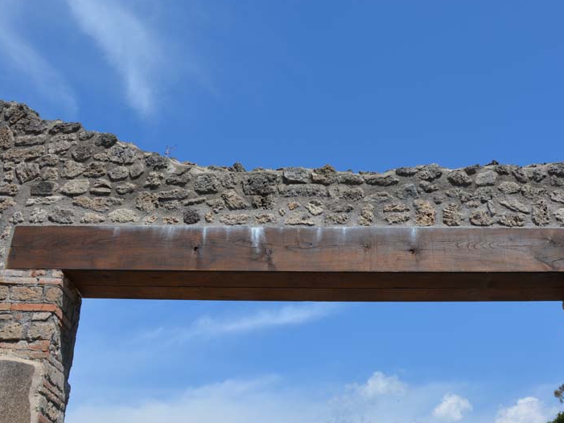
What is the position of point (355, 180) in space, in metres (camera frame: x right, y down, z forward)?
(0.52, -0.22, 4.58)

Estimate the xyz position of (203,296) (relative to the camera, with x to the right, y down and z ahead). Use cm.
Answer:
(-57, 62, 474)

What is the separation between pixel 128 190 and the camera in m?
4.59

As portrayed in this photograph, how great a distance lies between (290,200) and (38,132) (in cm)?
196

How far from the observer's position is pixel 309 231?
4.36m

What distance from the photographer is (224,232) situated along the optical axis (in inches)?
172

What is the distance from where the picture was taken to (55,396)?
13.4 ft

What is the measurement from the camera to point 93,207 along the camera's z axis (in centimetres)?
453

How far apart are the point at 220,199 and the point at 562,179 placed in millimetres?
2446

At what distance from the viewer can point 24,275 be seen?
4.24 m

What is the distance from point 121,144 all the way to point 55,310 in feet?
4.36

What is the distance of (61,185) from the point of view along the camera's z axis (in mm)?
4621

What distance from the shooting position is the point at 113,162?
4.71 metres

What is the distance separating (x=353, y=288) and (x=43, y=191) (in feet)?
7.46

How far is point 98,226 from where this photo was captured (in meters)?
4.41

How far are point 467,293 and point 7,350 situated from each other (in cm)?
307

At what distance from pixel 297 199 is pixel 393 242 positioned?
29.2 inches

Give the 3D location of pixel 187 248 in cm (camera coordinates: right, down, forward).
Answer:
(-62, 25, 432)
